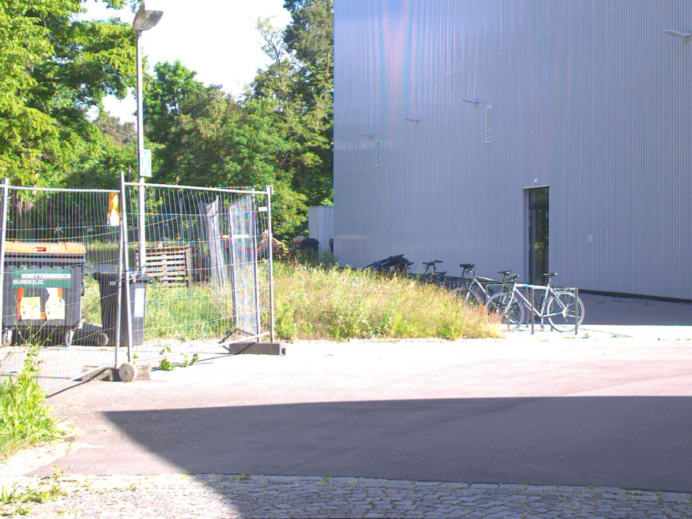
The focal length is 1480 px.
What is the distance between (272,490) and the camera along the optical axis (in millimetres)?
8603

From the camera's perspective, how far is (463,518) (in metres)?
7.81

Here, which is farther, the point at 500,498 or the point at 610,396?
the point at 610,396

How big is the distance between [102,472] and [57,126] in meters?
48.8

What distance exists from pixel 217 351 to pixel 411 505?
34.6ft

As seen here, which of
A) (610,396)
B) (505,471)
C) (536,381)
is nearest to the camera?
(505,471)

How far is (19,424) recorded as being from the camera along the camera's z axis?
10.6 metres

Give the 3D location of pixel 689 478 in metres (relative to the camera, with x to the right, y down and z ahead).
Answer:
(2.13, 1.35, 9.22)

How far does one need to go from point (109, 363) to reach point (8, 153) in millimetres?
41250

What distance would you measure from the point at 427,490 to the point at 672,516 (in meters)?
1.43

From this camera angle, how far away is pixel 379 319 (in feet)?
72.5

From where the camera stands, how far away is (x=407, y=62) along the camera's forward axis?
6035 centimetres

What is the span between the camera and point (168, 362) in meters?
16.8

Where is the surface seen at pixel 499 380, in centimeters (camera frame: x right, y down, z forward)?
(156, 122, 1503)

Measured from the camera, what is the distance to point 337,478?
355 inches

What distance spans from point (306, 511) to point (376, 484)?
3.29 feet

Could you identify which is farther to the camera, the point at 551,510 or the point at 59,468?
the point at 59,468

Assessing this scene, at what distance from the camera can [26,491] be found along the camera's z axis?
8.87 meters

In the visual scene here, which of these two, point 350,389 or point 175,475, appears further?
point 350,389

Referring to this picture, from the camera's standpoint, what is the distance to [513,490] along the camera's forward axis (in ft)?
28.3

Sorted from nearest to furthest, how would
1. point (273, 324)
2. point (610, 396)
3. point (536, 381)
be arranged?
1. point (610, 396)
2. point (536, 381)
3. point (273, 324)

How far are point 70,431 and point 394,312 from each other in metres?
11.4

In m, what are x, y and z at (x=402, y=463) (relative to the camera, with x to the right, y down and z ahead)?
(0.36, 1.29, 9.48)
